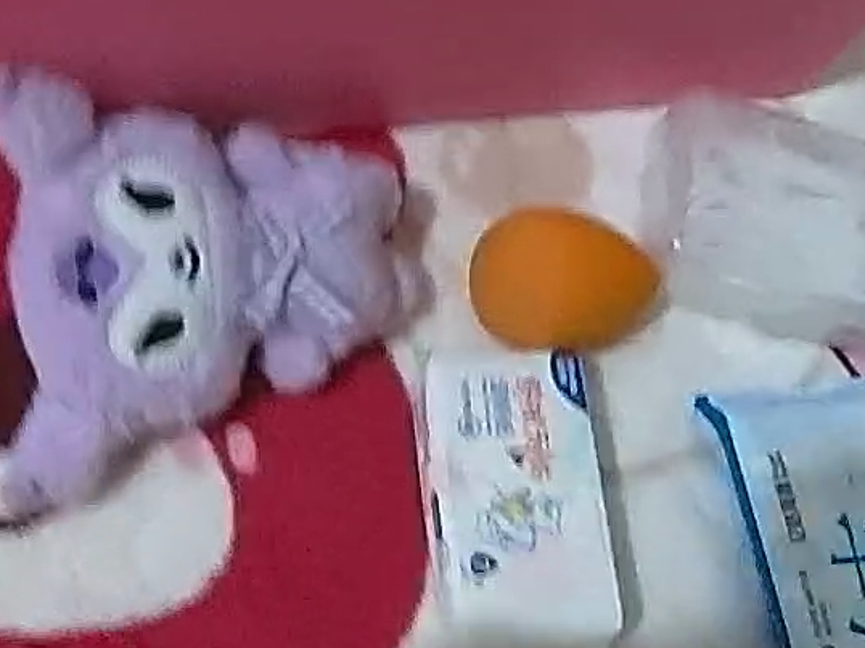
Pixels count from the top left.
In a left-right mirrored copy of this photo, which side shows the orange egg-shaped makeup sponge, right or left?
Left.
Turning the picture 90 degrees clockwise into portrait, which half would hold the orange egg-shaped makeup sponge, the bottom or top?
Bottom.
